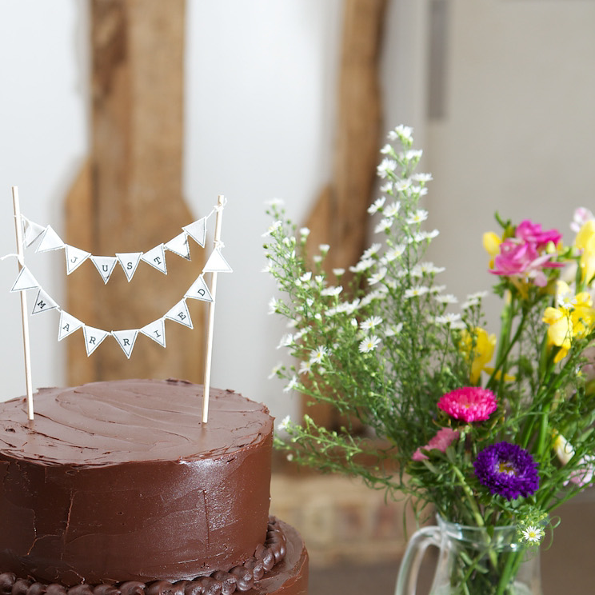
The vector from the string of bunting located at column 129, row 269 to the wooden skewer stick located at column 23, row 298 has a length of 8.7 cm.
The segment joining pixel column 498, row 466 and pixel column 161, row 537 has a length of 27.4 cm.
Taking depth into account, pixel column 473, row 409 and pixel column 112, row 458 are 28.5 cm apart.
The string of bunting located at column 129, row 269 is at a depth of 108.2 cm.
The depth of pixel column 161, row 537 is 103.2 cm.
